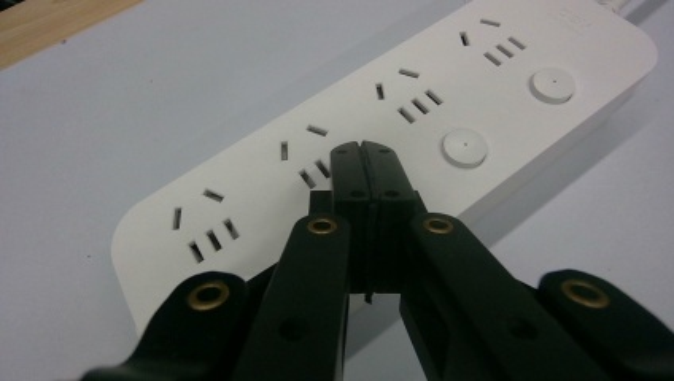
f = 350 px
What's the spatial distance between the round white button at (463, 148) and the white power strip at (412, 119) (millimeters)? About 21 millimeters
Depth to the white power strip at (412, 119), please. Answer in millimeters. About 122 millimeters
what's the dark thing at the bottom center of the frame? It's a black gripper with its two fingers closed together.
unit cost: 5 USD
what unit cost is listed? The listed unit cost is 5 USD.
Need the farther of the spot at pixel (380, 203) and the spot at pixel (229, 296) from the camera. The spot at pixel (380, 203)
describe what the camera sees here A black gripper is held over a white multi-outlet device with two round buttons, on a pale surface with a bit of wood-coloured material at the top left.
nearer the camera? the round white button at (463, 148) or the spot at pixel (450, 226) The spot at pixel (450, 226)
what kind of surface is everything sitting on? plain pale grey-white surface
